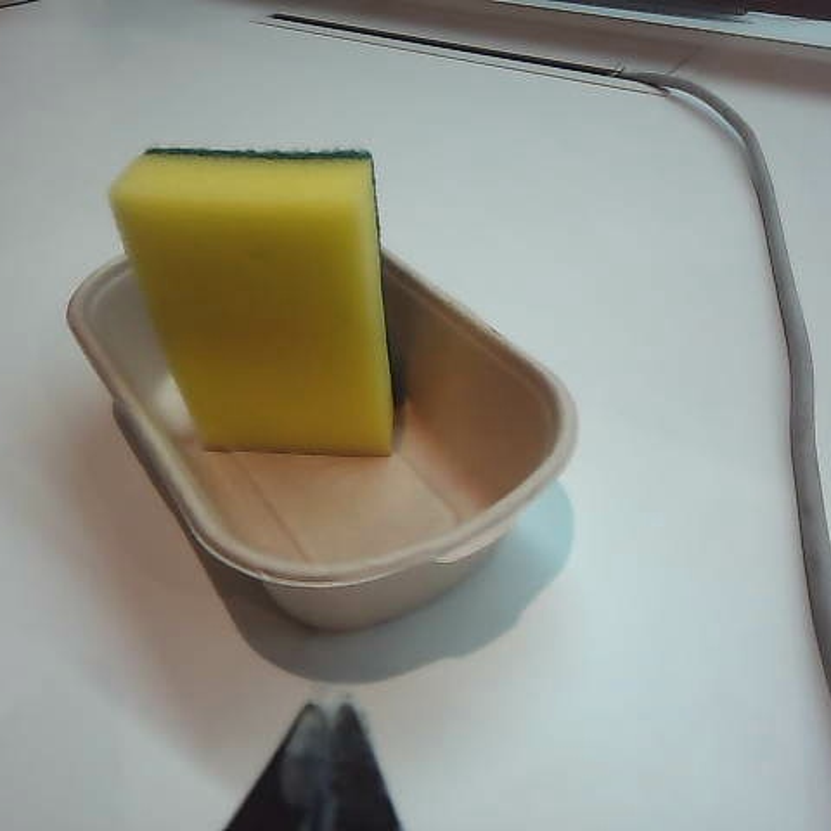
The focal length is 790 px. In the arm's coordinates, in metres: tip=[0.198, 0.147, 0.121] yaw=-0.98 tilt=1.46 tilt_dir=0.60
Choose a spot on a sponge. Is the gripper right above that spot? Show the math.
Sponge: at (251, 246)
Where the gripper would land: below the picture
Offset right in the picture ~ -0.035 m
Offset up in the picture ~ 0.149 m
Picture right, in the arm's axes = (cos(yaw), sin(yaw)) = (cos(-0.98), sin(-0.98)) = (0.557, -0.830)
Picture up, in the arm's axes = (-sin(yaw), cos(yaw)) = (0.830, 0.557)
Move = offset right * picture right + offset up * picture up = -0.035 * (0.557, -0.830) + 0.149 * (0.830, 0.557) = (0.104, 0.112) m
Target = tip + move = (0.198, 0.147) + (0.104, 0.112) = (0.302, 0.259) m
Distance to move = sqrt(0.104**2 + 0.112**2) = 0.153 m
Lined up (within 0.02 m)? 0.153 >= 0.02, so no
